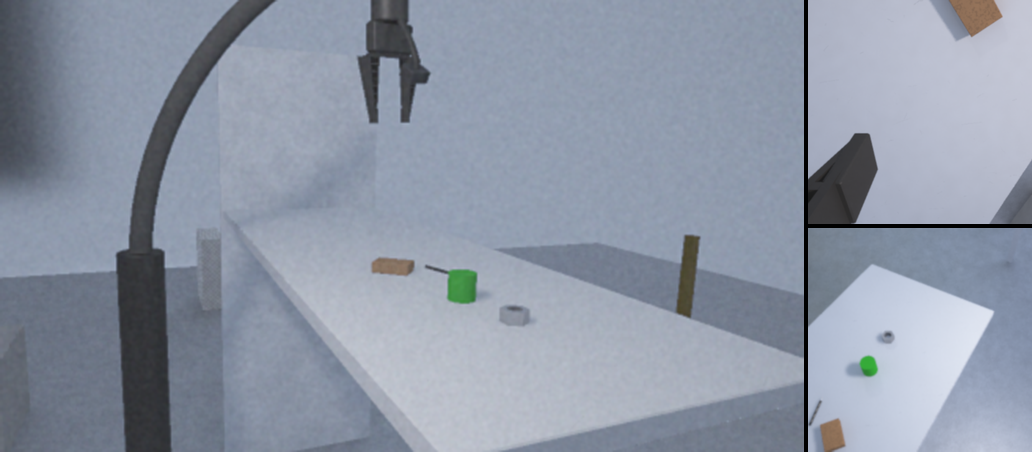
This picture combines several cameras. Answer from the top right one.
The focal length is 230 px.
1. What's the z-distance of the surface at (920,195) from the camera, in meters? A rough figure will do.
0.56 m from the camera.
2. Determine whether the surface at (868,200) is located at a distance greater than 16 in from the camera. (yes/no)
yes
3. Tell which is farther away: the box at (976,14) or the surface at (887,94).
The surface at (887,94), by depth.
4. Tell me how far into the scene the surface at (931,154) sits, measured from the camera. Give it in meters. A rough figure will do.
About 0.49 m.
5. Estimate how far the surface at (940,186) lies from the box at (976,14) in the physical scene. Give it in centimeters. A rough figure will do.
38 cm or so.
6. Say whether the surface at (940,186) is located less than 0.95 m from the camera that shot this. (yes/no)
yes
